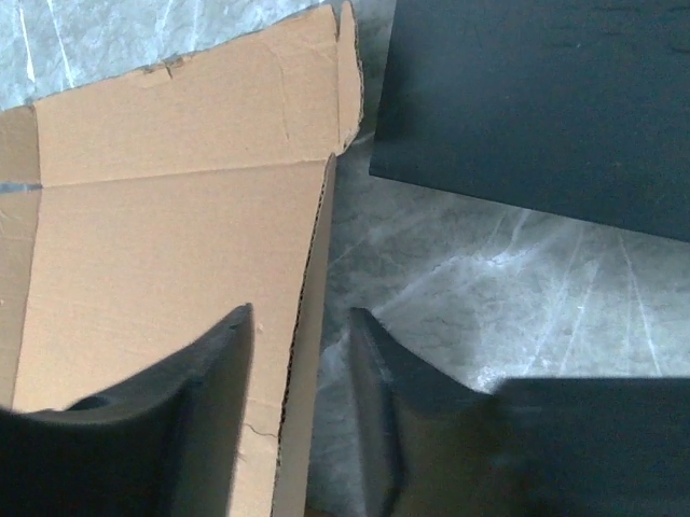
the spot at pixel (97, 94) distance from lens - 26.9 cm.
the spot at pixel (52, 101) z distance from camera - 29.7 cm.
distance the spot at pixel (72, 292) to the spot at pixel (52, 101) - 12.8 cm.
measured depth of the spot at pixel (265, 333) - 20.0 cm.
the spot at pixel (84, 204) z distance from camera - 28.8 cm.
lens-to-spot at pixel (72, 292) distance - 28.8 cm.
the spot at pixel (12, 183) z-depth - 34.5 cm.
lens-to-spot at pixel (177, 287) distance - 23.8 cm.
